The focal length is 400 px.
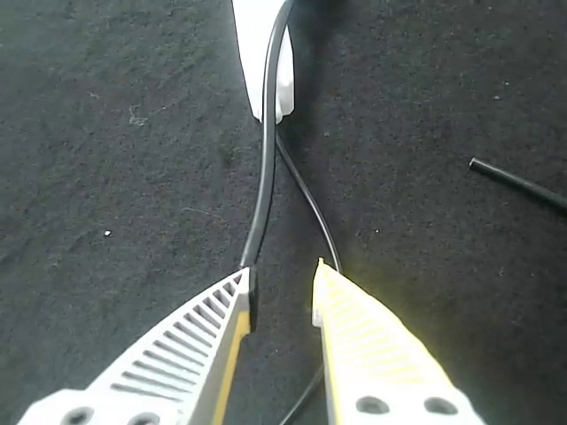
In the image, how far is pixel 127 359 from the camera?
8.2 cm

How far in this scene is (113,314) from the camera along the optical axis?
156 mm

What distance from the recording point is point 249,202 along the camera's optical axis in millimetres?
162

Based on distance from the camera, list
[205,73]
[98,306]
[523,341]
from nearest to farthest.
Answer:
[523,341], [98,306], [205,73]

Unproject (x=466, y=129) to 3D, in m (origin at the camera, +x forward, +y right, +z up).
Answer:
(0.160, 0.076, 0.031)

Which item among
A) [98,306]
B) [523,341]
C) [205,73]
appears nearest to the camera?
[523,341]

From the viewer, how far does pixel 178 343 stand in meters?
0.09

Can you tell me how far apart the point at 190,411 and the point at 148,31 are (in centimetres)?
18.1

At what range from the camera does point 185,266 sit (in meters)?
0.16

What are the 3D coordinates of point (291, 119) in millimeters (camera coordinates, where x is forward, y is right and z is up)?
(171, 7, 38)

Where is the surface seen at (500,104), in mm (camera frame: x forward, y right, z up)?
(161, 90, 41)

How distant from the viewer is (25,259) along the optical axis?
16.8 cm

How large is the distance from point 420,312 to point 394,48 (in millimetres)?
111

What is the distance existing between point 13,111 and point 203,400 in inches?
7.11

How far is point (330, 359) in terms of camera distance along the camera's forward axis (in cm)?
9.1

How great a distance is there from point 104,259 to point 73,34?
4.69 inches

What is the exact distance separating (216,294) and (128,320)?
6.4 centimetres

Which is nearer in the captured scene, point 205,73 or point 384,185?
point 384,185

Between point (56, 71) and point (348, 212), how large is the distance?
0.513 ft

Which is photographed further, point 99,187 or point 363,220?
point 99,187

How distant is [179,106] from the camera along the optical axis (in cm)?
18.1

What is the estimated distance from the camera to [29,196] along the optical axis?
0.18 meters

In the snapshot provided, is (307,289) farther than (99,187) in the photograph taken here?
No
